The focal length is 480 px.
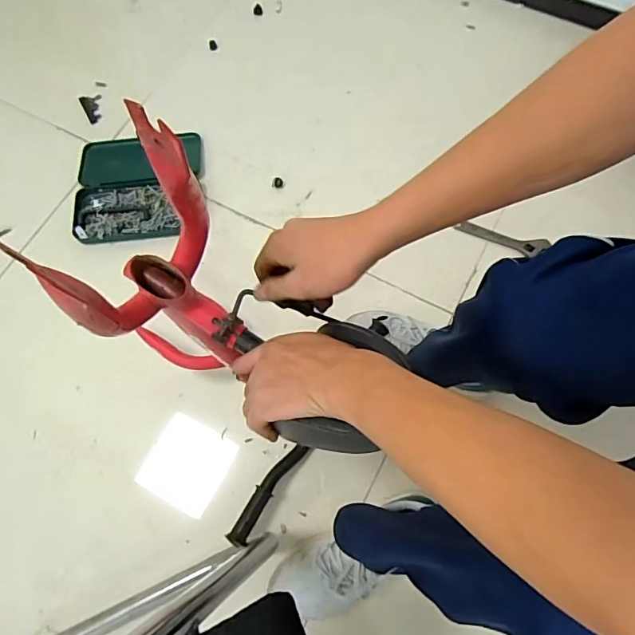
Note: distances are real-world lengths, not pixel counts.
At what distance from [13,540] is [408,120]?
3.532 ft

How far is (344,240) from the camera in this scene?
361 mm

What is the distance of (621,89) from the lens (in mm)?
258

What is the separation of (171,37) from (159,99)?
17.4cm

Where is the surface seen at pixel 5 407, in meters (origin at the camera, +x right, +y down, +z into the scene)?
(-0.535, 0.154, 0.813)

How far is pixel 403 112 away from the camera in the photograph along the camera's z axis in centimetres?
103.9

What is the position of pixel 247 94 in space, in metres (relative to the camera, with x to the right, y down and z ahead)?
(-0.154, -0.492, 1.047)

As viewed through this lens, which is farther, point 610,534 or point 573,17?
point 573,17

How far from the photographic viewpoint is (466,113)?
101.9 centimetres

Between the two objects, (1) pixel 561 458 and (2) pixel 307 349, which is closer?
(1) pixel 561 458

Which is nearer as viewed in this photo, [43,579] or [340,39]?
[43,579]

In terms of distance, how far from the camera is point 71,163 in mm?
1012

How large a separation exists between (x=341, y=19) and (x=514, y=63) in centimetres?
41.8

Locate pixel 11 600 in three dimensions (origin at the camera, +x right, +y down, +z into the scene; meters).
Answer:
(-0.473, 0.437, 0.734)

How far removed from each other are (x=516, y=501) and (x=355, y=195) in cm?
80.4

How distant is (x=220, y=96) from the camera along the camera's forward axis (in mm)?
1051

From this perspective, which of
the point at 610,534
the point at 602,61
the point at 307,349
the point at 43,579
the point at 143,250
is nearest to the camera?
the point at 610,534

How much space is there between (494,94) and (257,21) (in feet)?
1.883

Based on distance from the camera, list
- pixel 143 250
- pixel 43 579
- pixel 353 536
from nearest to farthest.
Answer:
1. pixel 353 536
2. pixel 43 579
3. pixel 143 250

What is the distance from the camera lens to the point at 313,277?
375mm

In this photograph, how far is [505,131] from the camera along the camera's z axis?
0.295m

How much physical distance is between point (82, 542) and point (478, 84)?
1.173 m

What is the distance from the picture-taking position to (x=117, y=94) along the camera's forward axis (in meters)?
1.047
